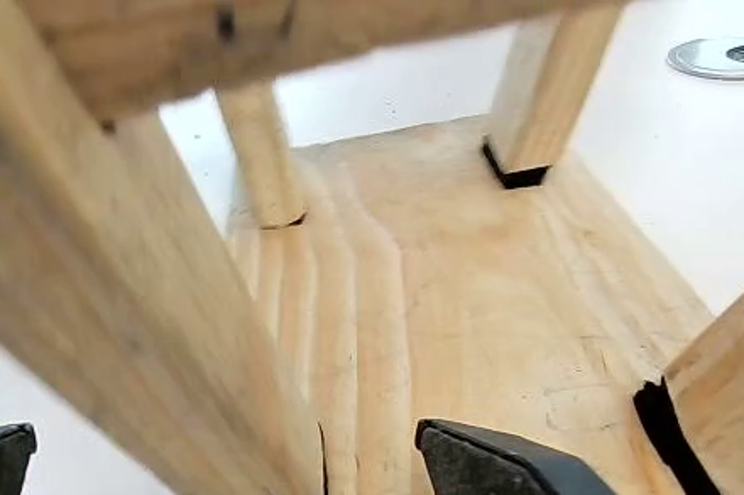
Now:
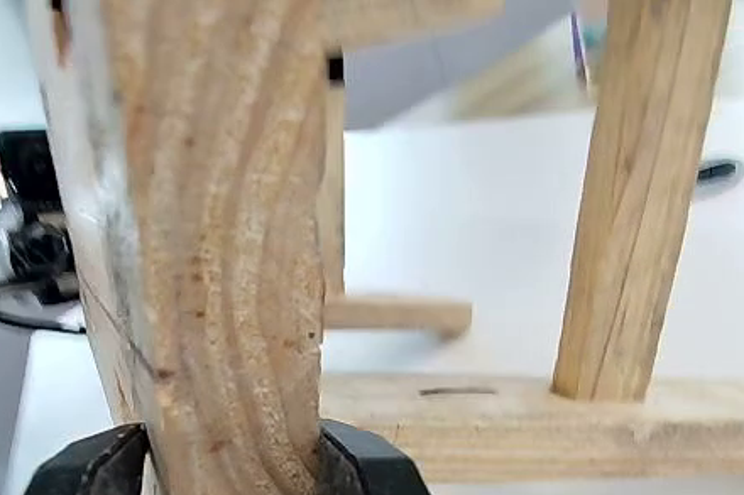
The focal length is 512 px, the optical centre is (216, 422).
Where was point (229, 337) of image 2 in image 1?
moved
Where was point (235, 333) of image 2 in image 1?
moved
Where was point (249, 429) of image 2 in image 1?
moved
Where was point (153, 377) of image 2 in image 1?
moved
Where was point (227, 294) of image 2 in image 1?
moved
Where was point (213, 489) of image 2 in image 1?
moved
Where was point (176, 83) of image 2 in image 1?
moved
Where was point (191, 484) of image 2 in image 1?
moved
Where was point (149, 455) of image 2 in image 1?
on the gripper
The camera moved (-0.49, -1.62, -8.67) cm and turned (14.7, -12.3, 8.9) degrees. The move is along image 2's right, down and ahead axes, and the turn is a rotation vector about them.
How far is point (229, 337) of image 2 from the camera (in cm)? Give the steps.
Same point in image 1: it moved, so can't triangulate
Depth ≈ 8.4 cm
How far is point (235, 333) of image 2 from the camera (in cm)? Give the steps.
Same point in image 1: it moved, so can't triangulate
Depth ≈ 8.4 cm
